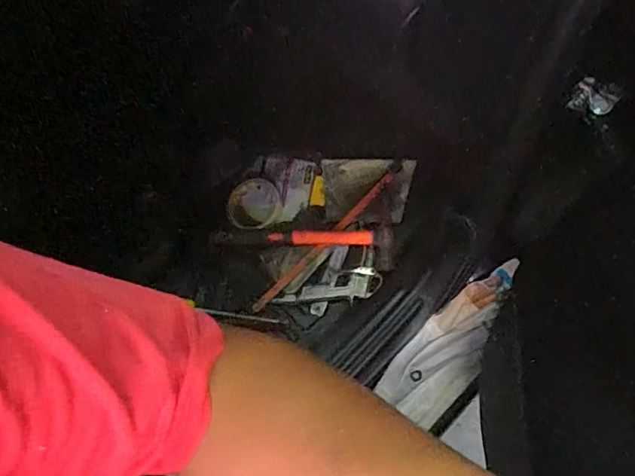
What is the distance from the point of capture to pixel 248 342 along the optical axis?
0.29m

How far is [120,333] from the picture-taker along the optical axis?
24.0 centimetres

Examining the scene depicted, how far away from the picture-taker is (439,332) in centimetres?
66.0

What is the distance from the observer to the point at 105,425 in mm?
222

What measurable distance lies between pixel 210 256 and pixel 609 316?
55.5 centimetres

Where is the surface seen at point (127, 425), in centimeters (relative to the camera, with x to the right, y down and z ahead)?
(-8.7, 8.6, 23.1)

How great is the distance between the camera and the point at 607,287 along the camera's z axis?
59.4cm

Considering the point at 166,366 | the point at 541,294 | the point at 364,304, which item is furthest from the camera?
the point at 364,304

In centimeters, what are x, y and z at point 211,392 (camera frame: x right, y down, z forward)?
(-5.6, 8.2, 26.8)

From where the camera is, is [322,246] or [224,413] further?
[322,246]

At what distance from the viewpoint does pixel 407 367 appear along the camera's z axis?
65.7cm

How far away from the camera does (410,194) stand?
2.456 feet

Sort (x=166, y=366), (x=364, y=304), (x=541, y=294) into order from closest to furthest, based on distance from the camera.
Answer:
(x=166, y=366), (x=541, y=294), (x=364, y=304)

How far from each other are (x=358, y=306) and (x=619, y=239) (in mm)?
344

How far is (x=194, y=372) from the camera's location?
26.1 cm

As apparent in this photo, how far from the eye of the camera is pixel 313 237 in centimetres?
76.0

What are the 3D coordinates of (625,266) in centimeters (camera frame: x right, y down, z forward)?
(35.2, 3.3, 57.6)

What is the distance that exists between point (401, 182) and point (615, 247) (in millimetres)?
292

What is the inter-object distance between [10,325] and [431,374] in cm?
54.7

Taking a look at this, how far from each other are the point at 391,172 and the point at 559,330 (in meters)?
0.31

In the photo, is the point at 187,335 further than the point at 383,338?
No

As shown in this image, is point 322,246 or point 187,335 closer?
point 187,335
